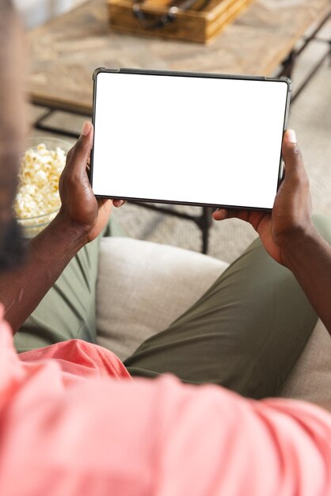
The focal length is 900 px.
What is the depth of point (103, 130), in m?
1.177
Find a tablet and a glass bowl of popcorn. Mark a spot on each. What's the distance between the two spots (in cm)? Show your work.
Tablet: at (188, 138), depth ≈ 118.5 cm
Glass bowl of popcorn: at (39, 183), depth ≈ 135.7 cm
Offset across the image ≈ 22.5 cm
Depth offset = 135.7 − 118.5 = 17.2 cm
Total distance = √(offset across the image² + depth offset²) = √(22.5² + 17.2²) = 28.3 cm
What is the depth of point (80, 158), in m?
1.160
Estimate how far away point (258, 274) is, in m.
1.179
